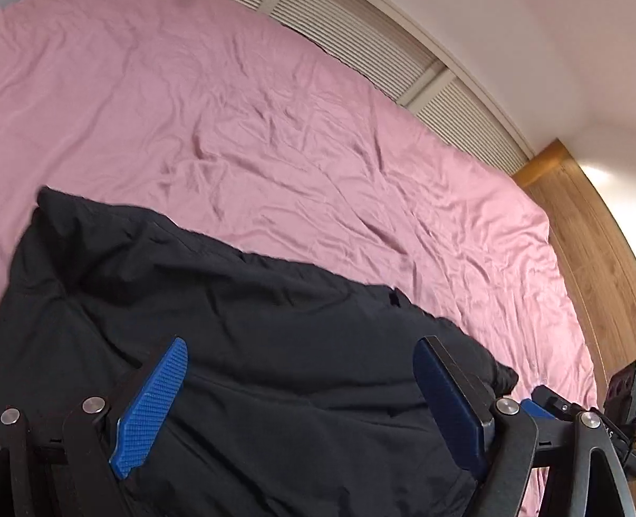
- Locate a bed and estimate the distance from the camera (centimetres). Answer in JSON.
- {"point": [241, 102], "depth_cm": 51.8}
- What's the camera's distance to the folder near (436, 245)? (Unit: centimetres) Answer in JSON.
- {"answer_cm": null}
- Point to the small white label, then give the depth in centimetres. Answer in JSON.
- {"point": null, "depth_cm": null}
